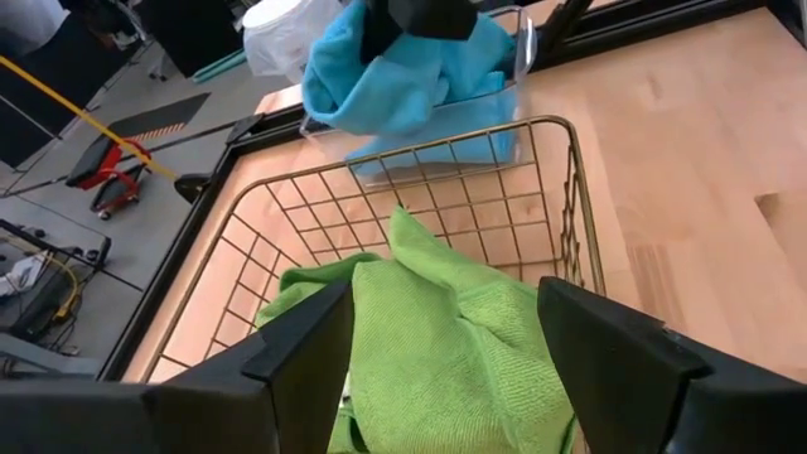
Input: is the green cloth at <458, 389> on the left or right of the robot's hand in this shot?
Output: Right.
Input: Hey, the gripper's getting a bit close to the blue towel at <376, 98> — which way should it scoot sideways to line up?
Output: Left.
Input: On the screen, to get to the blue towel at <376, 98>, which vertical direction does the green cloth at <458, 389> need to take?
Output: Up.
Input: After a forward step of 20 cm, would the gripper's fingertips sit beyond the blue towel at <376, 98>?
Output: Nope.
